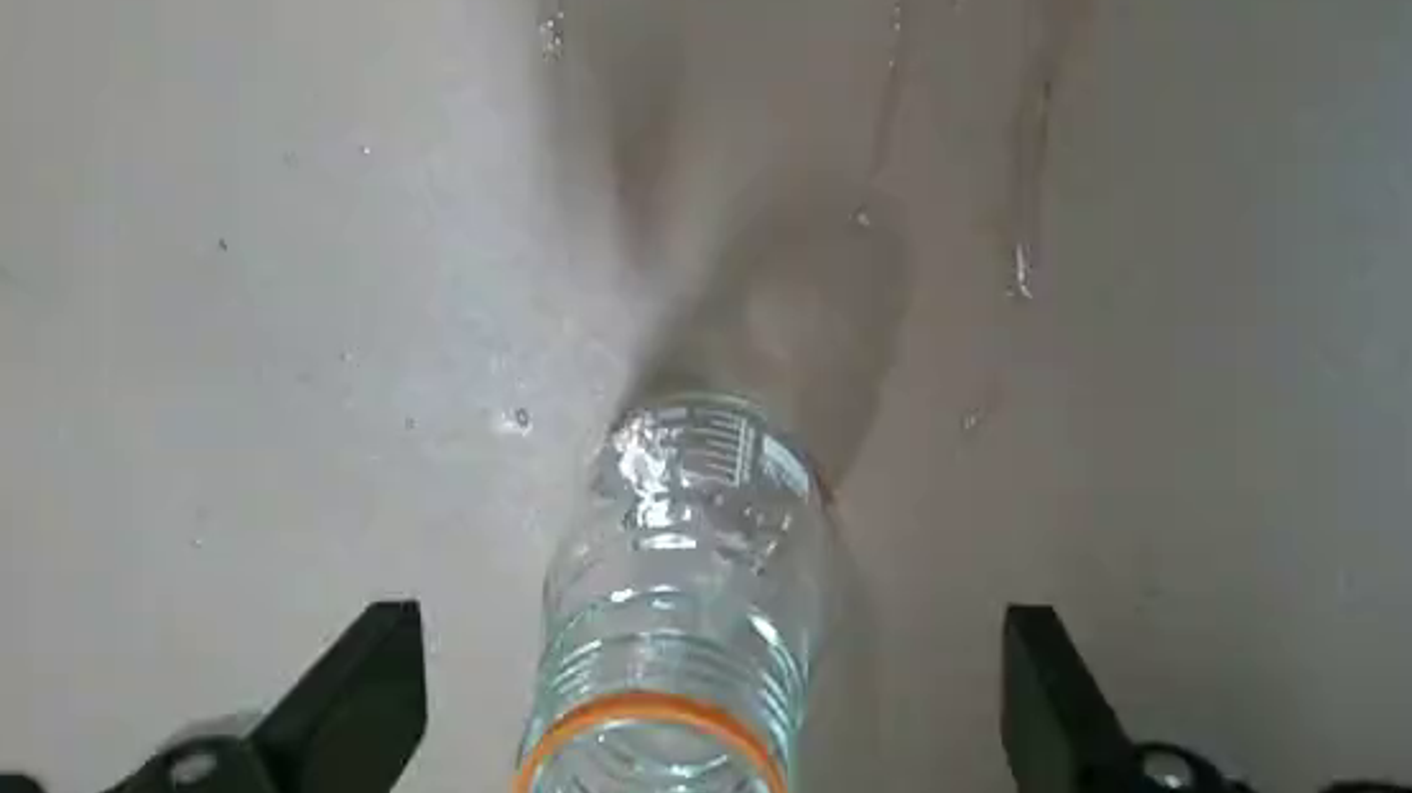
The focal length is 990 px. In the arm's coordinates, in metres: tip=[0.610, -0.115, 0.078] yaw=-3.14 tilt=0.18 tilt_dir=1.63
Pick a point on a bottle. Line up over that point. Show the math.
Bottle: pixel (679, 694)
Where the gripper would land: (737, 420)
Gap right in the image ~ -0.006 m
Gap up in the image ~ -0.007 m
Image right, in the arm's axes = (cos(yaw), sin(yaw)) = (cos(-3.14), sin(-3.14)) = (-1.000, -0.002)
Image up, in the arm's axes = (-sin(yaw), cos(yaw)) = (0.002, -1.000)
Move = gap right * image right + gap up * image up = -0.006 * (-1.000, -0.002) + (-0.007) * (0.002, -1.000) = (0.006, 0.007) m
Target = tip + move = (0.610, -0.115) + (0.006, 0.007) = (0.616, -0.108) m
Distance to move = sqrt(0.006**2 + 0.007**2) = 0.009 m
Already lined up (within 0.02 m)? 0.009 < 0.02, so yes
